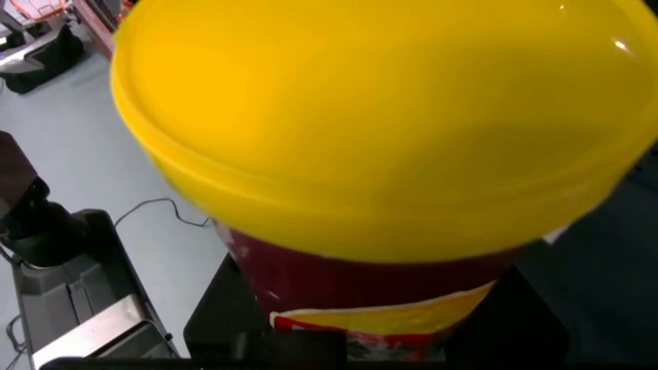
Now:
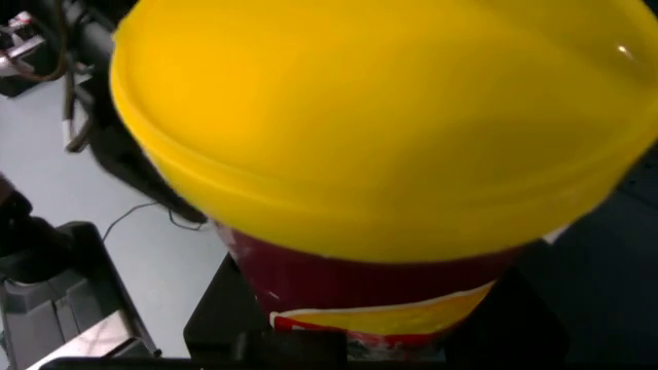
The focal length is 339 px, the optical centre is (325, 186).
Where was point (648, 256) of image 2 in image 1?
[655, 241]
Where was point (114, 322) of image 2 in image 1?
[127, 305]
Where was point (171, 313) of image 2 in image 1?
[176, 307]
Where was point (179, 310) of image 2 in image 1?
[184, 304]
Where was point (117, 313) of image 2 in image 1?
[129, 297]
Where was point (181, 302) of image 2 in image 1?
[186, 296]
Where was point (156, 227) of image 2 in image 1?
[163, 222]
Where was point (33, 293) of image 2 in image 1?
[48, 276]
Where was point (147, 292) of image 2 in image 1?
[153, 286]
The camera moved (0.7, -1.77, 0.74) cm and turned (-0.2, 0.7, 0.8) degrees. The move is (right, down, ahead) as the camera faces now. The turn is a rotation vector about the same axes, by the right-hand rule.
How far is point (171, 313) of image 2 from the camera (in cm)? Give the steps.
In image 1: (176, 307)
Lens distortion: small
With the camera's turn undone = (176, 307) rotated by (0.2, -0.7, -0.8) degrees = (173, 308)
Disparity in y = 308 − 313 = -5 px, too small to triangulate
Depth by eye ≈ 133.6 cm
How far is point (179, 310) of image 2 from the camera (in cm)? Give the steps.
In image 1: (184, 304)
Lens distortion: small
With the camera's turn undone = (184, 304) rotated by (0.2, -0.7, -0.8) degrees = (181, 305)
Disparity in y = 305 − 310 = -5 px, too small to triangulate
Depth by eye ≈ 132.9 cm
